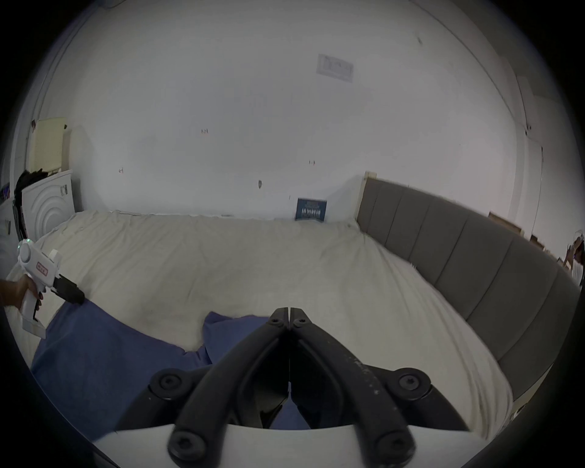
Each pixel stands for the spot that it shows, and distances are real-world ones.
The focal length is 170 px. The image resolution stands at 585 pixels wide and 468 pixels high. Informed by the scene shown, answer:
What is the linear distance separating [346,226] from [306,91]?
80.0 centimetres

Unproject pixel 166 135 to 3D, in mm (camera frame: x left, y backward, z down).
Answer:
(719, -704, -564)

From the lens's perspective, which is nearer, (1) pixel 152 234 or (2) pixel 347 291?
(2) pixel 347 291

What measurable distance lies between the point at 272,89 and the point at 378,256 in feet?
3.188

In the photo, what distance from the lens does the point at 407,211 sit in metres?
0.570

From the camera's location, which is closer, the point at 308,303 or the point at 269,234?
the point at 308,303

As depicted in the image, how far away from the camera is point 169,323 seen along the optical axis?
0.851 ft

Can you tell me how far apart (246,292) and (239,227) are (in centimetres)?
42.7

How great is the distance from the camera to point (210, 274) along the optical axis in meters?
0.421

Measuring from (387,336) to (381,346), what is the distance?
0.031m

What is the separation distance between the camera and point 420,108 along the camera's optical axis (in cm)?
80.7

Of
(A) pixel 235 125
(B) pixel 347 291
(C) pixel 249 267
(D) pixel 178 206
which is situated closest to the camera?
(B) pixel 347 291

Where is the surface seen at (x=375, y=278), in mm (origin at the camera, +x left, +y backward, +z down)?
(-254, -479, 133)

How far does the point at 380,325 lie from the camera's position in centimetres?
32.0

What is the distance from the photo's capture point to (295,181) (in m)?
0.942

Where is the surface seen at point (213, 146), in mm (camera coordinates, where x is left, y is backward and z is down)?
(429, -792, -475)

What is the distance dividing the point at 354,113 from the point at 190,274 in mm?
1120

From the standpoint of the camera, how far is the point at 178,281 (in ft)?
1.208

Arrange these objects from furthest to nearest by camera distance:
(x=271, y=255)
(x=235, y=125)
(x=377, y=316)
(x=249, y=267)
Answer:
(x=235, y=125), (x=271, y=255), (x=249, y=267), (x=377, y=316)

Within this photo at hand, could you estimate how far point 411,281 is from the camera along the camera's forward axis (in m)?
0.441

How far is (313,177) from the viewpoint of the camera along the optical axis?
3.099 ft

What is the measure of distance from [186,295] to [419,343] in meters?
0.538
